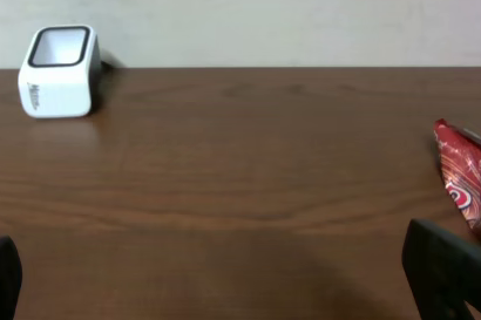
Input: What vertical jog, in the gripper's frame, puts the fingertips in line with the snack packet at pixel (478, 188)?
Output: Move the gripper 11.8 centimetres down.
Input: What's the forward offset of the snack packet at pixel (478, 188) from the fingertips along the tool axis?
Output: About 20.8 centimetres.
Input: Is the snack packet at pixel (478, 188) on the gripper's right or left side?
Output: Right, no doubt.
